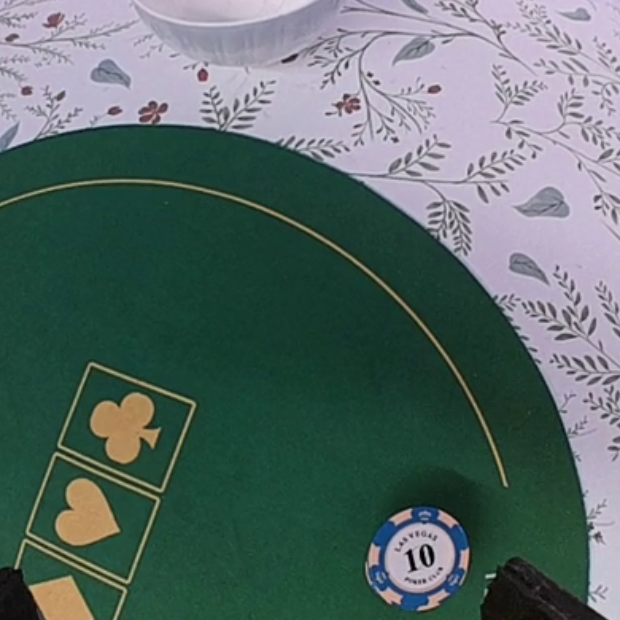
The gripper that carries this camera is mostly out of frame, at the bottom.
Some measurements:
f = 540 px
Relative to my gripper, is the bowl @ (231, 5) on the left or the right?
Pretty sure it's left.
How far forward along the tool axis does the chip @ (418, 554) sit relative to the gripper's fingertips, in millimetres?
70 mm ahead.
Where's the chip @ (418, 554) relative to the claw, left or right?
That's right.
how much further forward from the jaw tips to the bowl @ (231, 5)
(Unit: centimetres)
About 26.0 cm, forward only.
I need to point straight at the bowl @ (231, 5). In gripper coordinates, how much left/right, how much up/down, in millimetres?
Move the gripper 13 mm left and 135 mm up.
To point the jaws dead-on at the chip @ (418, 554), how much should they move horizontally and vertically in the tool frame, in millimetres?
The in-plane displacement from the gripper axis to the chip @ (418, 554) amounts to 62 mm right and 72 mm down.
